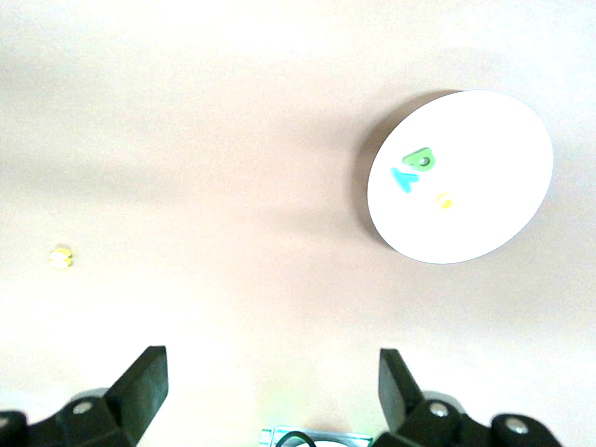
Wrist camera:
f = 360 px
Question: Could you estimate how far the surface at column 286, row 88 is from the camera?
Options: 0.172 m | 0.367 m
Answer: 0.367 m

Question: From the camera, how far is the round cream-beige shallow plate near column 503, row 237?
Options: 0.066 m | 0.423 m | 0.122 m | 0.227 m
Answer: 0.423 m

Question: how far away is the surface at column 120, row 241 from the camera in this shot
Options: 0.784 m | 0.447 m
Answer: 0.447 m

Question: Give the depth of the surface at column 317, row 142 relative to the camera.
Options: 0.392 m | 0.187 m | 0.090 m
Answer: 0.392 m

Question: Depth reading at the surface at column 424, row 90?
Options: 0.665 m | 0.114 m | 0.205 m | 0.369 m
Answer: 0.369 m

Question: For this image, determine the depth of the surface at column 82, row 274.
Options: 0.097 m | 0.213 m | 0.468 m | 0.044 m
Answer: 0.468 m

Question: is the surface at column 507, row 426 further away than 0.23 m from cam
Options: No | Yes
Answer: No

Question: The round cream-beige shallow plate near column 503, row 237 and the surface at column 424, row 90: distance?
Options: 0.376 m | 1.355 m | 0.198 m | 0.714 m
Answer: 0.198 m

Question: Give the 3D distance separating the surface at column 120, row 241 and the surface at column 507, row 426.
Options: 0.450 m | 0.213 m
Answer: 0.450 m

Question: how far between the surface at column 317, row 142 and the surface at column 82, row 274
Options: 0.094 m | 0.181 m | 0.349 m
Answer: 0.349 m

